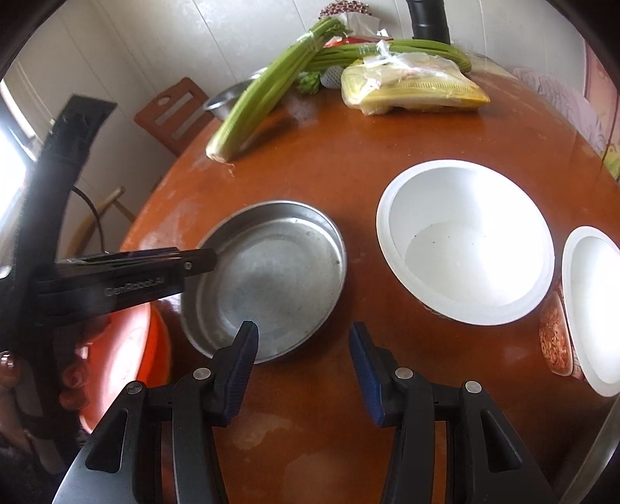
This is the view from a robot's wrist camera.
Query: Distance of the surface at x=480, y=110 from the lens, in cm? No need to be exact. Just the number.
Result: 23
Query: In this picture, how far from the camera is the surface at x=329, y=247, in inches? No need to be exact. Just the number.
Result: 7
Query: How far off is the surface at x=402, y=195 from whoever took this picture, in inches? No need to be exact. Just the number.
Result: 5
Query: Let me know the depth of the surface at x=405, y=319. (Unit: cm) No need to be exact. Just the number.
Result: 14
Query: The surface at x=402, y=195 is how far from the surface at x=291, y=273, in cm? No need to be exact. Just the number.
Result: 10
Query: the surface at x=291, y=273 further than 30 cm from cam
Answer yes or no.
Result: No
